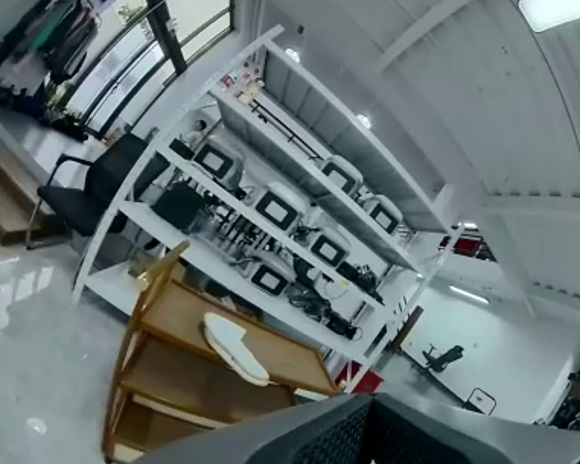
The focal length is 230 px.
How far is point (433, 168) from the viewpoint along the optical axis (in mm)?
2341

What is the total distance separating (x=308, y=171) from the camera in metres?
1.388

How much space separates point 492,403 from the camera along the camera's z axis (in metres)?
2.047

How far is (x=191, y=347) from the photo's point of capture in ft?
1.788

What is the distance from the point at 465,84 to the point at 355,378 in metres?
2.638

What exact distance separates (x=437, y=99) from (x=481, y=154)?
2.405 feet

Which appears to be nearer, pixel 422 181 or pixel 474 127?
pixel 474 127

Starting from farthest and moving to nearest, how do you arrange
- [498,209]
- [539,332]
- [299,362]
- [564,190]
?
1. [539,332]
2. [498,209]
3. [564,190]
4. [299,362]

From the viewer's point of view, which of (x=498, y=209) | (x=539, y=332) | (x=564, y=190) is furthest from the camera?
(x=539, y=332)

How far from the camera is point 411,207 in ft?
5.889

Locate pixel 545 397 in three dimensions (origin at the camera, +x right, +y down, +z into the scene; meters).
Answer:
(4.216, 2.738, 1.643)

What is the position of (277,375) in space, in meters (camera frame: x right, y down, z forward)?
(-0.059, 0.419, 0.624)

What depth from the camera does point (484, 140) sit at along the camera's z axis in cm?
172.2

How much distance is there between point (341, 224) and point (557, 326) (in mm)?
4822

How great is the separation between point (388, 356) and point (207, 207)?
4811 millimetres

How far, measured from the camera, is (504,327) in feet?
10.358

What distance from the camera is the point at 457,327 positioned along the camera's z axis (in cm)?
410.5

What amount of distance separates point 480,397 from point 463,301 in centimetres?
268.2

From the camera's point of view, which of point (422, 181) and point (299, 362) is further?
point (422, 181)

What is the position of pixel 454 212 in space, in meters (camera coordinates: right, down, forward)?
(1.745, -0.296, 2.121)

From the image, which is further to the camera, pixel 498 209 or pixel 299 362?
pixel 498 209

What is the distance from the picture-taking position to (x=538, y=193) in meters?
1.511

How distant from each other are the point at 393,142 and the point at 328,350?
231.6cm
